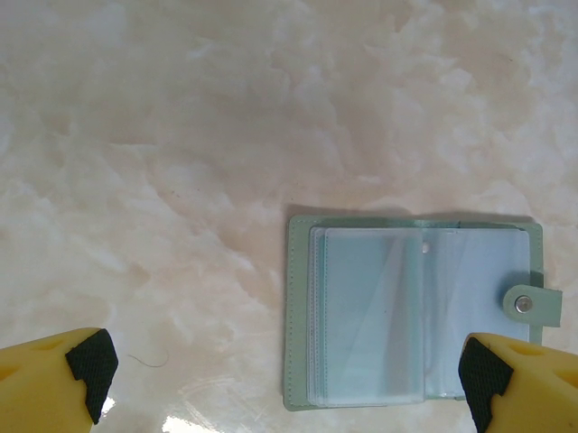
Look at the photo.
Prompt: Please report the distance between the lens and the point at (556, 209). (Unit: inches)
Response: About 8.8 inches.

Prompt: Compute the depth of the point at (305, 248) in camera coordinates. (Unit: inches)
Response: About 7.8 inches.

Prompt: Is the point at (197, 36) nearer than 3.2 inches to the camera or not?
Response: No.

